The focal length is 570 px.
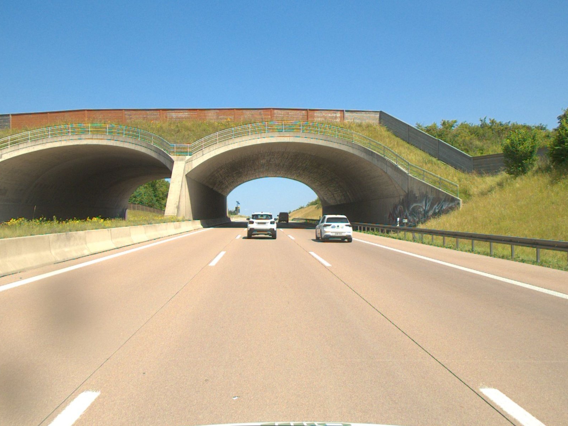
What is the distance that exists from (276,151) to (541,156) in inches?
1171

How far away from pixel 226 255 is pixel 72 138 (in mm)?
42634

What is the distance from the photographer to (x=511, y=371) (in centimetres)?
574

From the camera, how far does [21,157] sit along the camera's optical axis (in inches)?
2228

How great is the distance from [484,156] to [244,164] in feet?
110

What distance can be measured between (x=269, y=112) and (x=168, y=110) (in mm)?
10960

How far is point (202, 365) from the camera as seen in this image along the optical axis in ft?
18.9

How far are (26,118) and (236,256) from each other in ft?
164

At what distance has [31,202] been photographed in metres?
68.9

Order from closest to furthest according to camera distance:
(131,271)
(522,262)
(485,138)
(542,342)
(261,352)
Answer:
(261,352) → (542,342) → (131,271) → (522,262) → (485,138)

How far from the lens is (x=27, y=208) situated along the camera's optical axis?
68.2m

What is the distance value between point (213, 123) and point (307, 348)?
5594 centimetres

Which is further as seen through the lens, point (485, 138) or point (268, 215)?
point (485, 138)

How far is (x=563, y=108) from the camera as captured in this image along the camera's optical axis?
4687 centimetres

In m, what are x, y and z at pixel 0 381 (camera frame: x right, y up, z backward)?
(-2.56, -1.45, -5.15)

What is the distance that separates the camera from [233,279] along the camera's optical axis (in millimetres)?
13398

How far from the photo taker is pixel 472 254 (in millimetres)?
22618

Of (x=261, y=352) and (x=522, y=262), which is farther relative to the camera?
(x=522, y=262)

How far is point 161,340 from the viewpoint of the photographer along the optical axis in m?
6.91

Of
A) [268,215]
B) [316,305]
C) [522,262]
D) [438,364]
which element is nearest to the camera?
[438,364]

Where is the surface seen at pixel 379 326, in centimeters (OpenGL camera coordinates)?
(133, -150, -800)

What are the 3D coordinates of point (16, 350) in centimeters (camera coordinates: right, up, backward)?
(-301, -148, -643)
